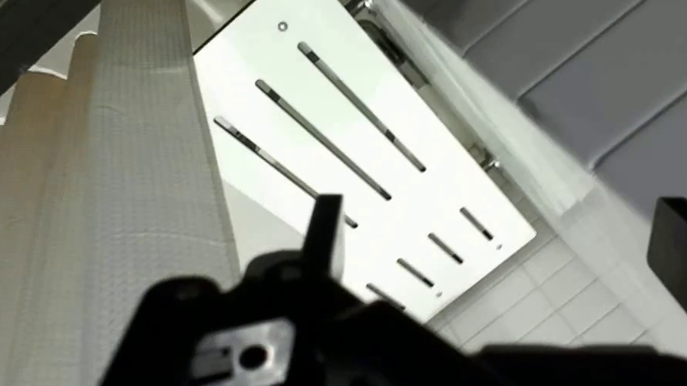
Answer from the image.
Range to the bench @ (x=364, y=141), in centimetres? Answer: Roughly 102.6 cm
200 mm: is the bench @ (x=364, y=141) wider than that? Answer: Yes
